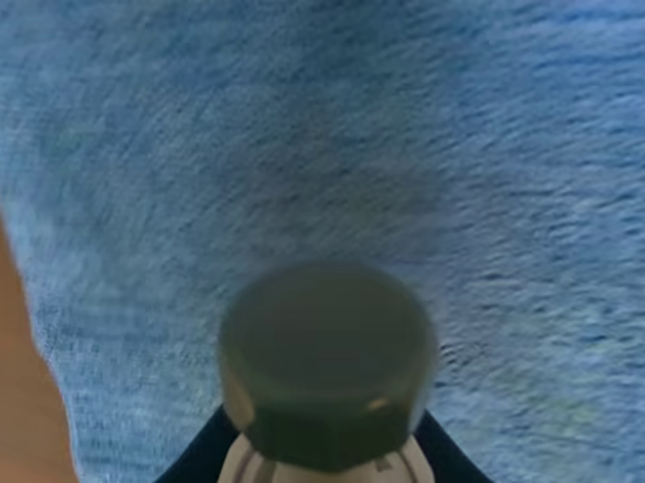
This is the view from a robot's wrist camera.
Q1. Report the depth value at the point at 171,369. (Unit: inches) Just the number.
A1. 6

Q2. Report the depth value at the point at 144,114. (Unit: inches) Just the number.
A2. 5

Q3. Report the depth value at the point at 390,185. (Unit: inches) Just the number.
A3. 4

